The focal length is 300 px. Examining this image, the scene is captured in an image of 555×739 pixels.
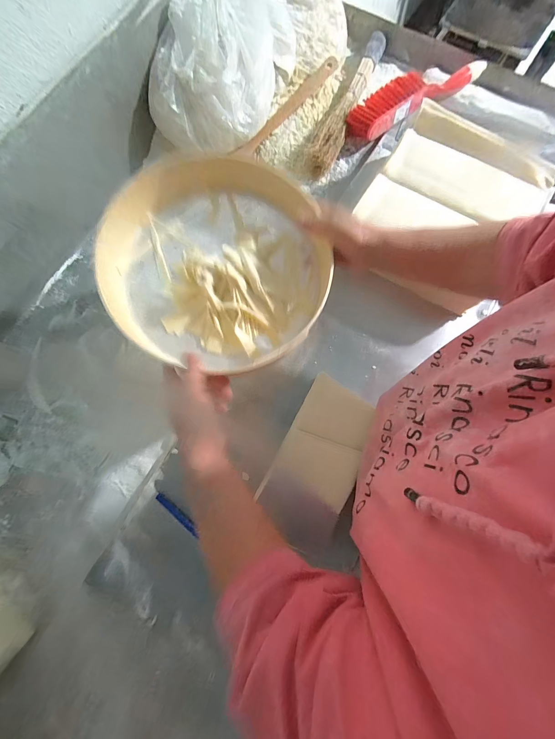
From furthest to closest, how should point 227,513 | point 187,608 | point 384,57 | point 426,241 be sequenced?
point 384,57 > point 187,608 > point 426,241 > point 227,513

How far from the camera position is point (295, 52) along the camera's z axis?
0.643 m

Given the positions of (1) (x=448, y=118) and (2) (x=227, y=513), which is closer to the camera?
(2) (x=227, y=513)

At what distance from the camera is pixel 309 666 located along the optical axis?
7.67 inches

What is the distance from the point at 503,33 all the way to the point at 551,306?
2.105 m

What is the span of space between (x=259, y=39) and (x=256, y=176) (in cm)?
39.9

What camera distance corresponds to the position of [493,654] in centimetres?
12.8

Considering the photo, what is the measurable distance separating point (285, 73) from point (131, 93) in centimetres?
33.0

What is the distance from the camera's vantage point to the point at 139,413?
1.764ft

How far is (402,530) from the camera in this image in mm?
217

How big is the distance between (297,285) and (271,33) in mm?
556

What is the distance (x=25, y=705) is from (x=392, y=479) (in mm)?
658

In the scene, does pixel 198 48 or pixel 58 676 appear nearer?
pixel 58 676

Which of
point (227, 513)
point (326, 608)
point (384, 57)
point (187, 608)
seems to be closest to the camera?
point (326, 608)

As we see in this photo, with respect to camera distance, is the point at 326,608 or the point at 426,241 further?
the point at 426,241

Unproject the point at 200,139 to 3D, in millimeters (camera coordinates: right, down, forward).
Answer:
(-153, -454, 592)

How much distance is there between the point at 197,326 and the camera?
43.5 centimetres

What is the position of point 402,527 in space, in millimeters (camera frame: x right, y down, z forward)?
(91, 116, 219)

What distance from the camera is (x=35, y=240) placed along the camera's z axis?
554 mm

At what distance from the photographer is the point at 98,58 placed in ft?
1.584

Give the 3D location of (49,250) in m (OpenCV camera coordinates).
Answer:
(-0.448, -0.234, 0.589)

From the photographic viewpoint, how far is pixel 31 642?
469 mm

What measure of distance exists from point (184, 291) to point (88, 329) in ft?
0.904
